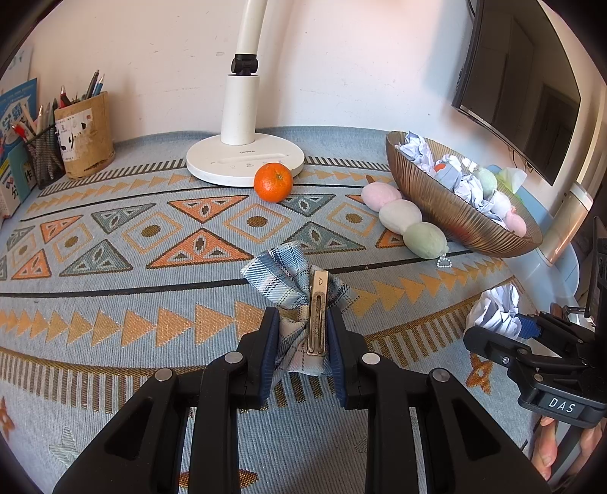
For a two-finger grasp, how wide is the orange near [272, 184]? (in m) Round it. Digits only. 0.04
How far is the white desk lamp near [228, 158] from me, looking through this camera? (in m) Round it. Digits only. 0.26
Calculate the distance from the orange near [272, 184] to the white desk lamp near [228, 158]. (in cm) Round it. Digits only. 9
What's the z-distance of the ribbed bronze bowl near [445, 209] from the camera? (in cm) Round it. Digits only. 19
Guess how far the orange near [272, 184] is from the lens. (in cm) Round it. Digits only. 21
